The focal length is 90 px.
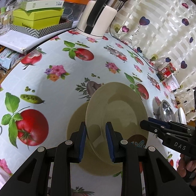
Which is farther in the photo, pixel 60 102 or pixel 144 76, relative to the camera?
pixel 144 76

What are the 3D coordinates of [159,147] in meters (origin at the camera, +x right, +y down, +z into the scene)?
(0.207, 0.162, 0.226)

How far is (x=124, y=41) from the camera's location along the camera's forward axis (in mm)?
524

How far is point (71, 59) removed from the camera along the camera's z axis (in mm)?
236

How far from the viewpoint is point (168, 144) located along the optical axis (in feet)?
0.287

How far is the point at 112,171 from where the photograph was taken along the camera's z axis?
114 millimetres

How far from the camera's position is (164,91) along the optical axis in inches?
17.54

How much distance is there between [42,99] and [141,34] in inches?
23.62

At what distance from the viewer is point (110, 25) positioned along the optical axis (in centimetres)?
43.6

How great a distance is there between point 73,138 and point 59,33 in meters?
0.422

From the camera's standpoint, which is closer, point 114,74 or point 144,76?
point 114,74

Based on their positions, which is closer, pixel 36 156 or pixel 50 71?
pixel 36 156

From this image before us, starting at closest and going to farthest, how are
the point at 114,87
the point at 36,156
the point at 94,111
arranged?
the point at 36,156 → the point at 94,111 → the point at 114,87

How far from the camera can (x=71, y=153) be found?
0.065 metres

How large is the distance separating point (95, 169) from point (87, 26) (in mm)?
457

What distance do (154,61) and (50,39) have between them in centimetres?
65.8

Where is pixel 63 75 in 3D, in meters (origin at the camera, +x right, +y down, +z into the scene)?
(-0.081, -0.052, 0.201)

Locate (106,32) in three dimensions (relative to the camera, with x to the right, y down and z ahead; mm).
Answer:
(62, -422, 489)

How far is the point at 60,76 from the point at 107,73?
5.38 inches

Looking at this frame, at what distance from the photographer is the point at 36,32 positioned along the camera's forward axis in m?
0.207

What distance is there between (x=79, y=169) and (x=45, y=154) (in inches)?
4.03

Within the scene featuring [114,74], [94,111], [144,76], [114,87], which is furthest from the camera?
[144,76]

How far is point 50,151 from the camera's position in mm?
65
